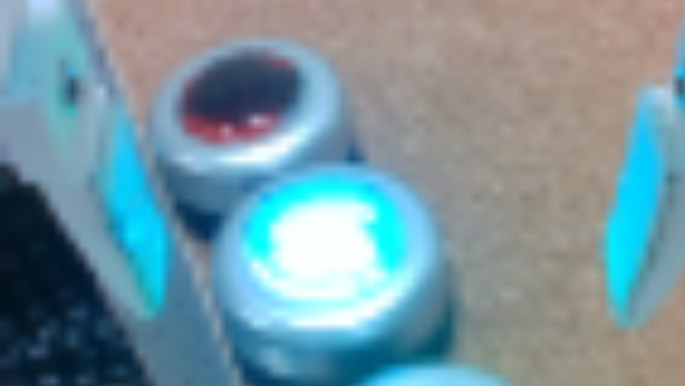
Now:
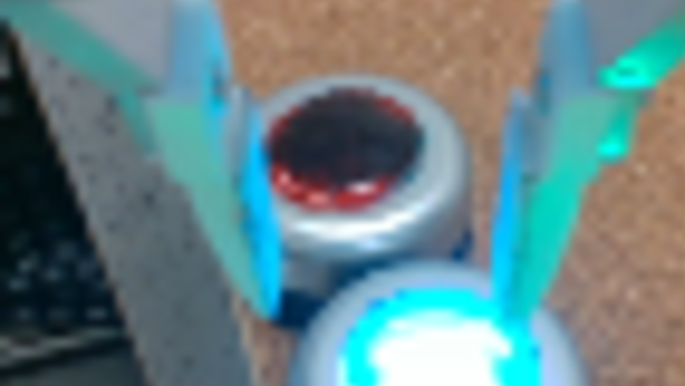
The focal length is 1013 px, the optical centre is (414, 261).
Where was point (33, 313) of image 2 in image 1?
[58, 379]
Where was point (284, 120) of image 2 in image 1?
[193, 81]
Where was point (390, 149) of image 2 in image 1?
[277, 91]
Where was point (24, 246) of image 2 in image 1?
[41, 314]
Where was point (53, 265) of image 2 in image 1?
[71, 329]
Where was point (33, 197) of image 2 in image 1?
[44, 269]
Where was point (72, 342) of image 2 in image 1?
out of view
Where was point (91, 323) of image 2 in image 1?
[115, 380]
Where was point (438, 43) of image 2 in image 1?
[332, 17]
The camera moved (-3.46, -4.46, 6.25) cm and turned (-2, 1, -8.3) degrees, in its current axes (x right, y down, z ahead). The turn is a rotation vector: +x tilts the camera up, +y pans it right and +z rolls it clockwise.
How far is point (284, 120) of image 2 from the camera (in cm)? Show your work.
In image 1: (193, 81)
Lens distortion: small
Corrected for the turn = (193, 81) rotated by (2, -1, 8.3) degrees = (204, 12)
Parallax in y = 12 - 120 = -108 px
Pixels from centre = 12 - 261 = -249 px
Depth = (focal length * move down - pixels from centre * move ahead) / parallax = (1013 * (-4.46) - (-249) * 6.25) / (-108) = (-4517.98 - (-1556.25)) / (-108) = -2961.73 / (-108) = 27.4 cm
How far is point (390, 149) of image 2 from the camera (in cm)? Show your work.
In image 1: (277, 91)
Lens distortion: small
Corrected for the turn = (277, 91) rotated by (2, -1, 8.3) degrees = (287, 35)
Parallax in y = 35 - 149 = -114 px
Pixels from centre = 35 - 261 = -226 px
Depth = (focal length * move down - pixels from centre * move ahead) / parallax = (1013 * (-4.46) - (-226) * 6.25) / (-114) = (-4517.98 - (-1412.5)) / (-114) = -3105.48 / (-114) = 27.2 cm
